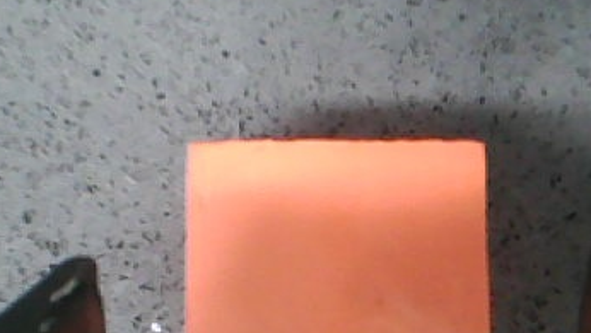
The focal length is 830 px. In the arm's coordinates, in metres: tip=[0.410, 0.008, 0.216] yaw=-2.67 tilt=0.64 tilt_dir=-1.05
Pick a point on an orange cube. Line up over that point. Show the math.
Orange cube: at (340, 308)
Spot straight below the gripper: (364, 317)
Gap right in the picture ≈ -0.004 m
Gap up in the picture ≈ 0.002 m
Picture right, in the arm's axes = (cos(yaw), sin(yaw)) = (cos(-2.67), sin(-2.67)) = (-0.891, -0.454)
Picture up, in the arm's axes = (-sin(yaw), cos(yaw)) = (0.454, -0.891)
Move = gap right × picture right + gap up × picture up = -0.004 × (-0.891, -0.454) + 0.002 × (0.454, -0.891) = (0.004, 0.000) m
New position = tip + move = (0.410, 0.008) + (0.004, 0.000) = (0.414, 0.008) m
Length of the move = √(0.004² + 0.000²) = 0.004 m
Lined up before moving (within 0.02 m)? 0.004 < 0.02, so yes
